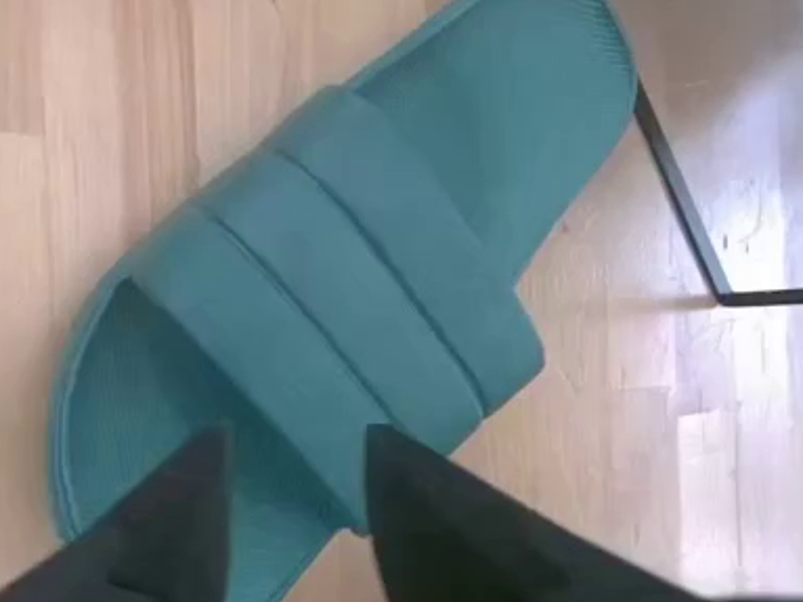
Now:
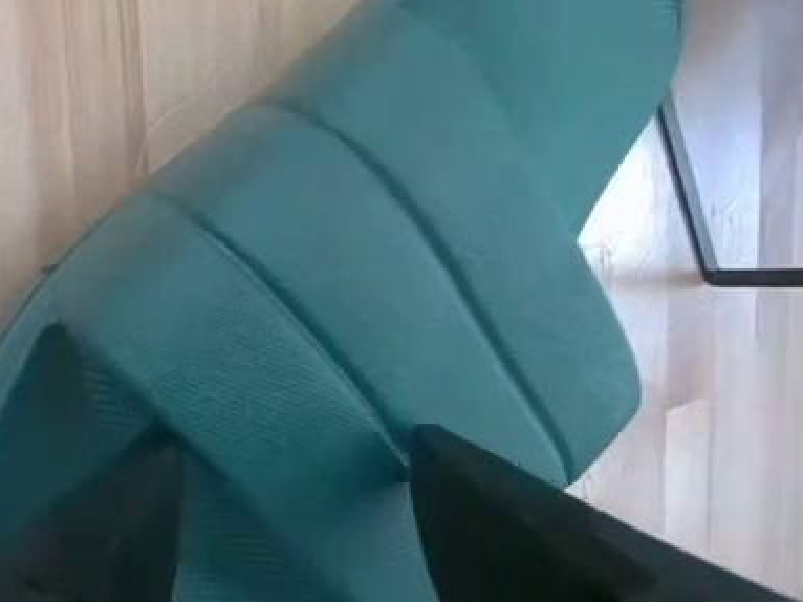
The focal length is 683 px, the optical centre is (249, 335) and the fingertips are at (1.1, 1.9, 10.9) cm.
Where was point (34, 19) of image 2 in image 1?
[127, 99]
